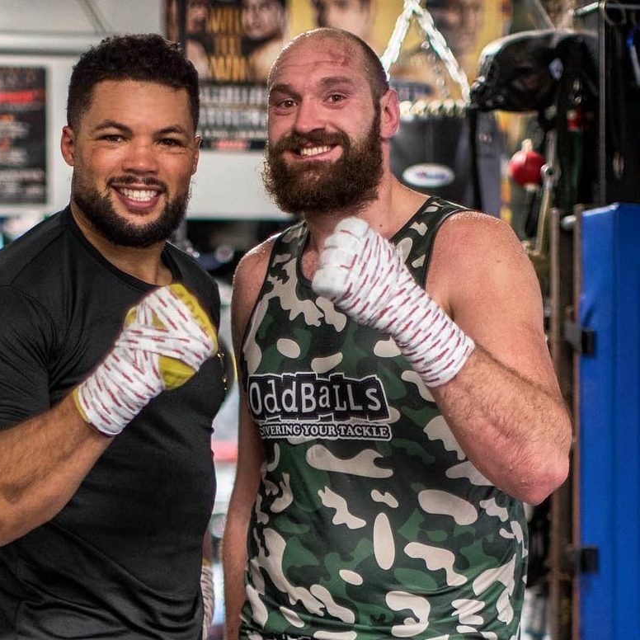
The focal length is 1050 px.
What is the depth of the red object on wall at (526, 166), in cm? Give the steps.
Edges: (526, 139), (526, 187)
True size ≈ 16.2 cm
Size in the image = 187 - 139 = 48 px
Distance = focal length × true size / size in the image = 1050 × 16.2 / 48 = 354.4 cm
